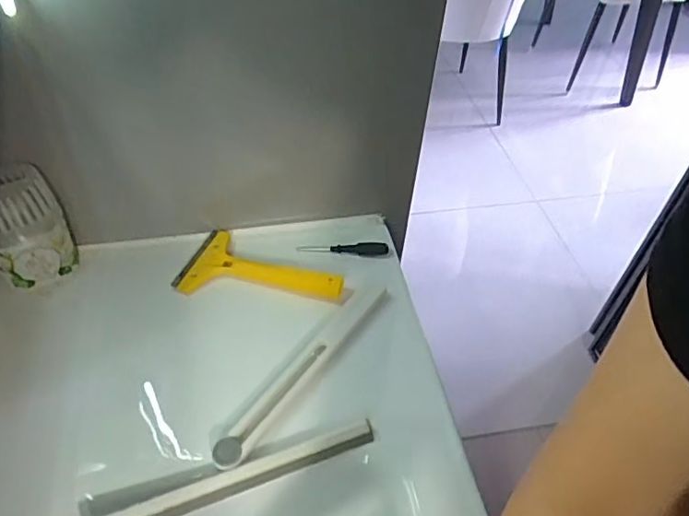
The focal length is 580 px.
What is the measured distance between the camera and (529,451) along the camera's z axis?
1.45 metres

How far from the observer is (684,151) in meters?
2.41

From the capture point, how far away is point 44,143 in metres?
0.62

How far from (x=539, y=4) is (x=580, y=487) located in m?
2.33

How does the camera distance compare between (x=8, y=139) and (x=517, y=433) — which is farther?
(x=517, y=433)

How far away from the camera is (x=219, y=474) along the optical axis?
1.740 ft

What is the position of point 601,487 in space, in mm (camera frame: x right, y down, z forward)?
(124, 111, 283)

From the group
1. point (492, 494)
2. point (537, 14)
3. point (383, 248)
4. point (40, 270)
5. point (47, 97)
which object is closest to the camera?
point (47, 97)

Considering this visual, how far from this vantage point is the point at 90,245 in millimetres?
729

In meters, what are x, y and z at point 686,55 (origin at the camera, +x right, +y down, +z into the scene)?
(1.352, -0.801, 2.335)

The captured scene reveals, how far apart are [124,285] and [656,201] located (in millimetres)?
2220

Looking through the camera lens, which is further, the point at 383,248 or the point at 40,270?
the point at 383,248

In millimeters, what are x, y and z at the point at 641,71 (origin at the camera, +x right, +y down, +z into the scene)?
(1076, -677, 2136)

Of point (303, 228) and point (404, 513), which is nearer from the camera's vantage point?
point (404, 513)

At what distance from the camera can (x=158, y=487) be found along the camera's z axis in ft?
1.77

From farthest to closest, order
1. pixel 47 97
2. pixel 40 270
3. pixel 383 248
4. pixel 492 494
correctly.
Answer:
1. pixel 492 494
2. pixel 383 248
3. pixel 40 270
4. pixel 47 97

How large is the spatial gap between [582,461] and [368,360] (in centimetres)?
36.5

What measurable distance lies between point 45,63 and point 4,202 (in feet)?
0.50

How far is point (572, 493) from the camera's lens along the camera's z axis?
0.948 ft

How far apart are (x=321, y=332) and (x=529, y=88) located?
1998mm

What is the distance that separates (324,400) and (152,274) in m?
0.27

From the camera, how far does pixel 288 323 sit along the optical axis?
2.271 ft

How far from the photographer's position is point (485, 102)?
2.33 m
